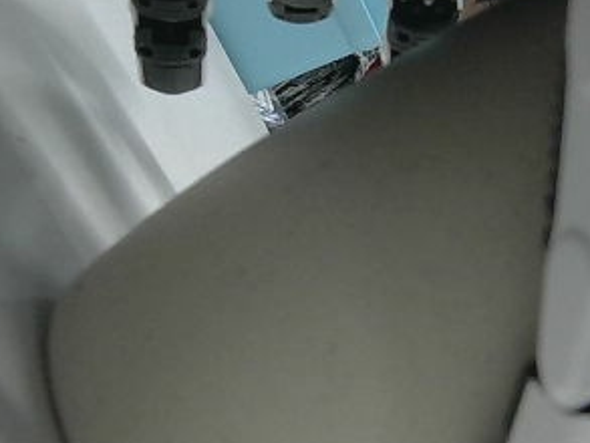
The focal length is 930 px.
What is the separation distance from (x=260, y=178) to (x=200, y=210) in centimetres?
1.1

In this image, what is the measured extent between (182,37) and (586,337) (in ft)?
0.354

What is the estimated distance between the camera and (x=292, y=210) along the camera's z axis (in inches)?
4.61

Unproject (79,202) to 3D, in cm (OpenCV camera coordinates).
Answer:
(-4.6, -0.4, 20.0)

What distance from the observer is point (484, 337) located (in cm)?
10.9

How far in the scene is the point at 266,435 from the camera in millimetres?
120

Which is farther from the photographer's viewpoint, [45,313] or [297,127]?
[45,313]

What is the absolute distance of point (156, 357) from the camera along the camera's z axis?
0.411 feet

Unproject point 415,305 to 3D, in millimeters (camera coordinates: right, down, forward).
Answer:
(14, 10, 110)

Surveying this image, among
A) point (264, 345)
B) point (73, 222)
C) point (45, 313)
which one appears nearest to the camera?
point (264, 345)

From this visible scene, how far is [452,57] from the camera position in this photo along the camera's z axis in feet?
0.374

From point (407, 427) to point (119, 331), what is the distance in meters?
0.042

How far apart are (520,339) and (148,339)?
0.162ft

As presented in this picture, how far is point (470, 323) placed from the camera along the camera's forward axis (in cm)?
10.9

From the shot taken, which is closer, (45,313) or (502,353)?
(502,353)

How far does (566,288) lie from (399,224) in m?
0.026

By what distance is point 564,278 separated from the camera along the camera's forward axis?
89 millimetres

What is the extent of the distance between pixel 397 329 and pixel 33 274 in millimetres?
76

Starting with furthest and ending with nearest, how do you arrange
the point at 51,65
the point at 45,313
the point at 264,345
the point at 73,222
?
the point at 51,65 > the point at 73,222 > the point at 45,313 > the point at 264,345

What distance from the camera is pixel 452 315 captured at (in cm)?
10.9

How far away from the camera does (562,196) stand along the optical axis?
8.8 centimetres

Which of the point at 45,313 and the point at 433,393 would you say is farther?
the point at 45,313

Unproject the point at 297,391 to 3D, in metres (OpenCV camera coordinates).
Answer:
(0.000, 0.021, 0.117)
